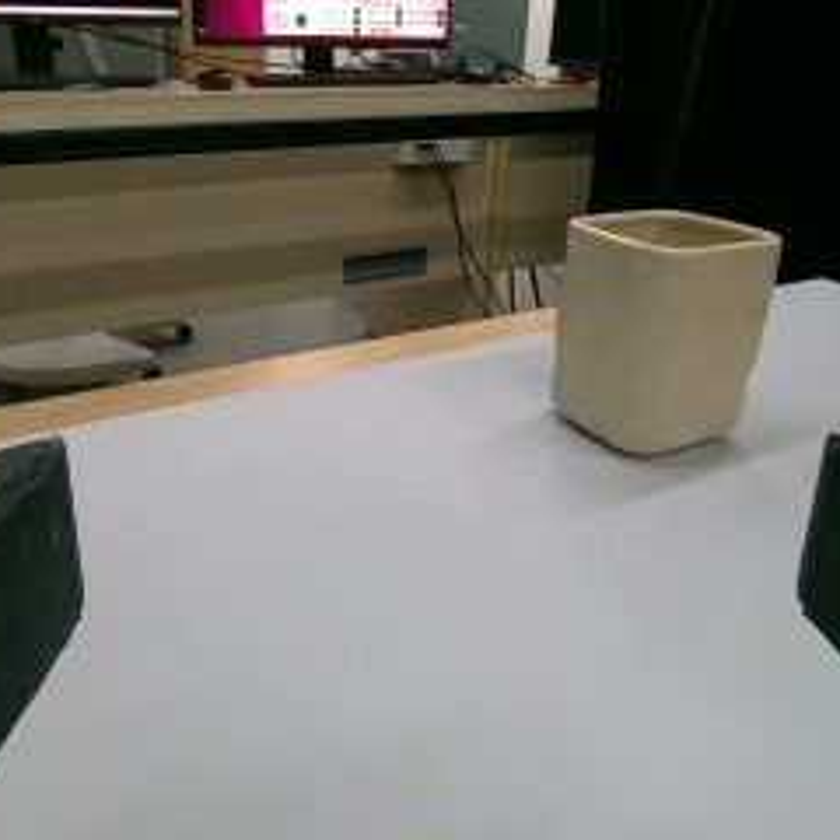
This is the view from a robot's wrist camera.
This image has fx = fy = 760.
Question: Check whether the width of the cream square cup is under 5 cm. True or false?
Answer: False

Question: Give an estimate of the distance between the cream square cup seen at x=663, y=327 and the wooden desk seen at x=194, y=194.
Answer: 122.9 cm

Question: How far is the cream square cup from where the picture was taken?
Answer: 35.1 cm

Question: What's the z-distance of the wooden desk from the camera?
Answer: 142.9 cm

